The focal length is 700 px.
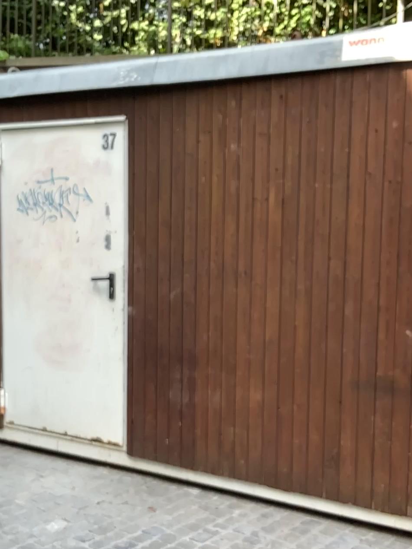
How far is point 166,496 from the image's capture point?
3921 mm

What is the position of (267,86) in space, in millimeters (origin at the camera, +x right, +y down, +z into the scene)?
(323, -987, 3687)

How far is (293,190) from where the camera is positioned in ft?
11.9

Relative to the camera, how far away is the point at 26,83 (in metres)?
4.44

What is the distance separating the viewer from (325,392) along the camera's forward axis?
3601mm

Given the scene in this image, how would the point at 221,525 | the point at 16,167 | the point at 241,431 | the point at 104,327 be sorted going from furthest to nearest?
the point at 16,167 → the point at 104,327 → the point at 241,431 → the point at 221,525

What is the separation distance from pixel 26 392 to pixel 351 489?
229 centimetres

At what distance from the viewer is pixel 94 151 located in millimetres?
4293

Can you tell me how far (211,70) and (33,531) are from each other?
2544mm

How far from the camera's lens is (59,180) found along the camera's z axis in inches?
176

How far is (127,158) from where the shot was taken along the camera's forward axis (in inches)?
164

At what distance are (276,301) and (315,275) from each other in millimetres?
265

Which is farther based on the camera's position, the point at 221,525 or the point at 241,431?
the point at 241,431

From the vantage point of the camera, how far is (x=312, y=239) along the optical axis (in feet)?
11.8

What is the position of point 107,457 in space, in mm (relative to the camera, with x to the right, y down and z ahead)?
(-618, 1151, 4373)

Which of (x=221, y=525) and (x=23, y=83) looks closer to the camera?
(x=221, y=525)

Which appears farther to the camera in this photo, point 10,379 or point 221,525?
point 10,379

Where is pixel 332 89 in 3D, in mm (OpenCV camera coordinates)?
(633, -926, 3512)

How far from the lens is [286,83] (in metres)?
3.63

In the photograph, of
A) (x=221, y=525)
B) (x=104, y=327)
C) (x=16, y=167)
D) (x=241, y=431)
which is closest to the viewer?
(x=221, y=525)

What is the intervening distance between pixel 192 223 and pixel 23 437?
1.97 m

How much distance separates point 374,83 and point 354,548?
224 cm

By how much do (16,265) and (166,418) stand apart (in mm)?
1495
